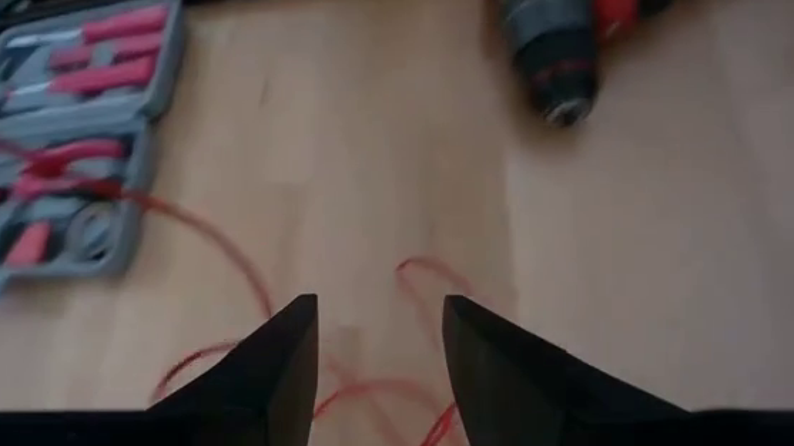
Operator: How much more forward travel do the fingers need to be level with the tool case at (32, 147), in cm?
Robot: ~27.9 cm
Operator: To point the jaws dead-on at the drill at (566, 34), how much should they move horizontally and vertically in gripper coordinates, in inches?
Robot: 4.5 in to the right / 2.9 in up
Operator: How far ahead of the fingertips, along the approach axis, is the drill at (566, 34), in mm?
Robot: ~183 mm
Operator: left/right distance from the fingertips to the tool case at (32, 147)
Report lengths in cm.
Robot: 26.3 cm to the left
